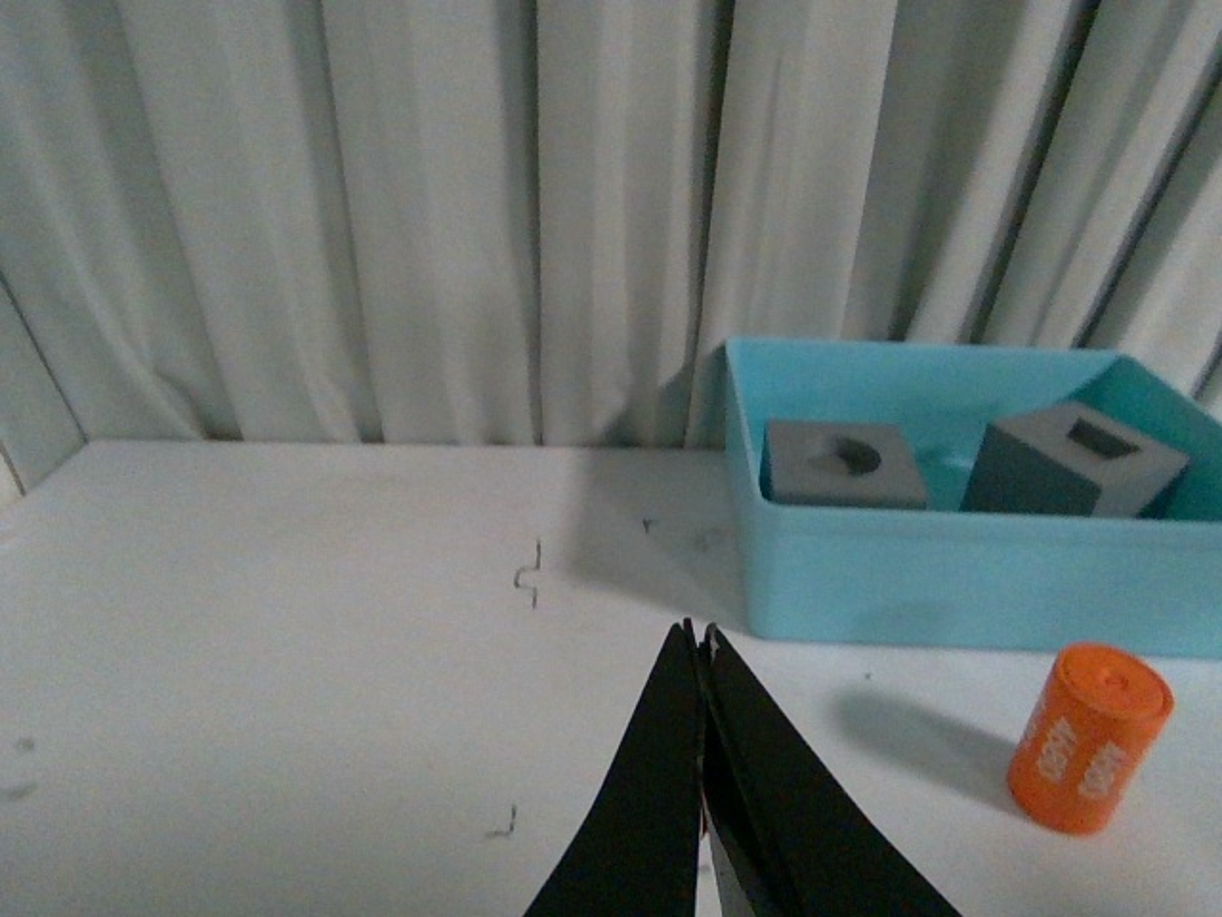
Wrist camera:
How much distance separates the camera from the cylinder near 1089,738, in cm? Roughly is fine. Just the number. 32
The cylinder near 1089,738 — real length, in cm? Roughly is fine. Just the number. 9
